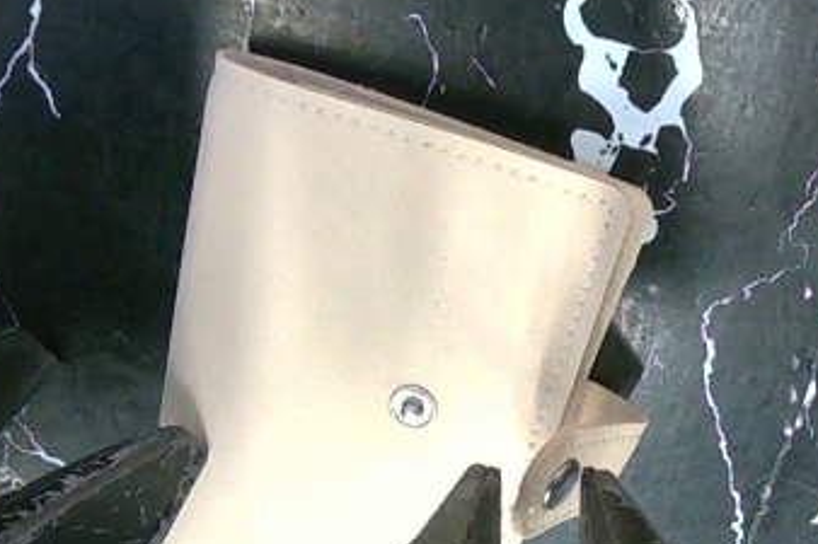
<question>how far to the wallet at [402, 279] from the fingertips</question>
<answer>I estimate 4.6 centimetres.</answer>
